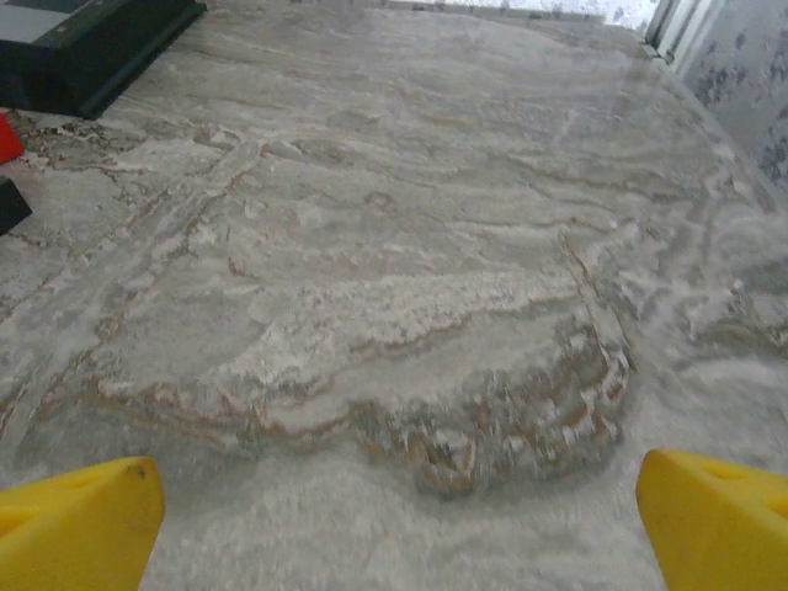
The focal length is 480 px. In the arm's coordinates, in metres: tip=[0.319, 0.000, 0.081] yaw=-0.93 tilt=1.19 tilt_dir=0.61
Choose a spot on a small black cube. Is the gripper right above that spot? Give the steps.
Small black cube: pixel (15, 208)
Spot straight below the gripper: (385, 565)
Offset right in the image ~ -0.169 m
Offset up in the image ~ 0.140 m
Image right, in the arm's axes = (cos(yaw), sin(yaw)) = (cos(-0.93), sin(-0.93)) = (0.598, -0.802)
Image up, in the arm's axes = (-sin(yaw), cos(yaw)) = (0.802, 0.598)
Move = offset right * image right + offset up * image up = -0.169 * (0.598, -0.802) + 0.140 * (0.802, 0.598) = (0.011, 0.219) m
New position = tip + move = (0.319, 0.000) + (0.011, 0.219) = (0.330, 0.219) m
Distance to move = sqrt(0.011**2 + 0.219**2) = 0.219 m
Lined up (within 0.02 m)? 0.219 >= 0.02, so no
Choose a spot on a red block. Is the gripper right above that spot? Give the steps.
Red block: pixel (12, 148)
Spot straight below the gripper: (385, 565)
Offset right in the image ~ -0.194 m
Offset up in the image ~ 0.187 m
Image right, in the arm's axes = (cos(yaw), sin(yaw)) = (cos(-0.93), sin(-0.93)) = (0.598, -0.802)
Image up, in the arm's axes = (-sin(yaw), cos(yaw)) = (0.802, 0.598)
Move = offset right * image right + offset up * image up = -0.194 * (0.598, -0.802) + 0.187 * (0.802, 0.598) = (0.034, 0.267) m
New position = tip + move = (0.319, 0.000) + (0.034, 0.267) = (0.353, 0.267) m
Distance to move = sqrt(0.034**2 + 0.267**2) = 0.269 m
Lined up (within 0.02 m)? 0.269 >= 0.02, so no
